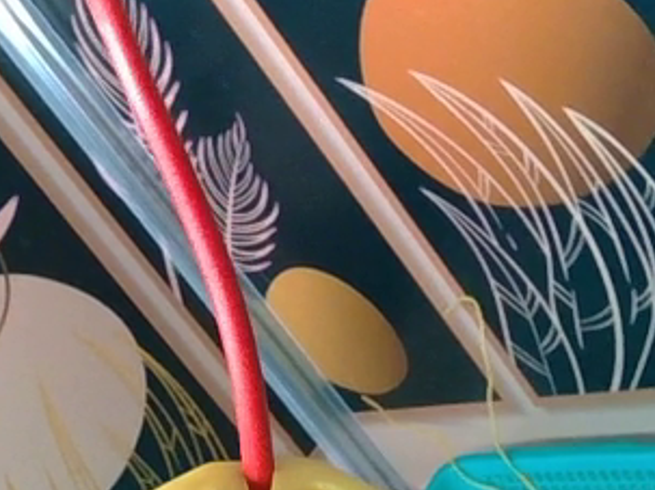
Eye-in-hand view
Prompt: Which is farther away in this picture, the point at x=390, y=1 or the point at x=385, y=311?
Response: The point at x=385, y=311

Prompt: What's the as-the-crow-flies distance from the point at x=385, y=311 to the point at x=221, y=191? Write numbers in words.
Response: Eight inches

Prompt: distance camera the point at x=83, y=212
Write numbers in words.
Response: Thirty-five inches

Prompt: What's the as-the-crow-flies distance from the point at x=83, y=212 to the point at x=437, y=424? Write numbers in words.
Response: Eighteen inches

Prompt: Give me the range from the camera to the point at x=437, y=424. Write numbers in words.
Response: Thirty-eight inches

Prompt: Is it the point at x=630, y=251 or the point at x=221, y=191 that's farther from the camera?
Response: The point at x=221, y=191

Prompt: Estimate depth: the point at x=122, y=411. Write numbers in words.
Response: Thirty-five inches

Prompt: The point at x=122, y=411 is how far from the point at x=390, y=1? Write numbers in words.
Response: Twenty inches

